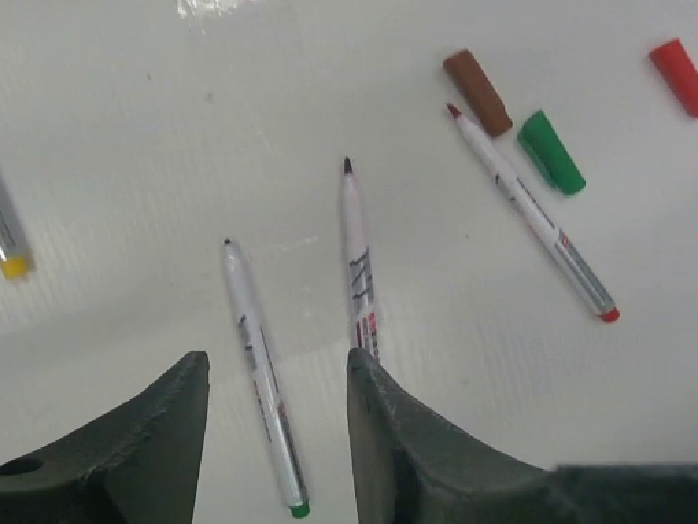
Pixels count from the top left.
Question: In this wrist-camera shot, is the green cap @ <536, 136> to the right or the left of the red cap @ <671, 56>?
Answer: left

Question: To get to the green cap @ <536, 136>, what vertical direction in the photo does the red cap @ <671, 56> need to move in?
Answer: down

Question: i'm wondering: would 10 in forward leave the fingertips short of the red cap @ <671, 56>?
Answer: no

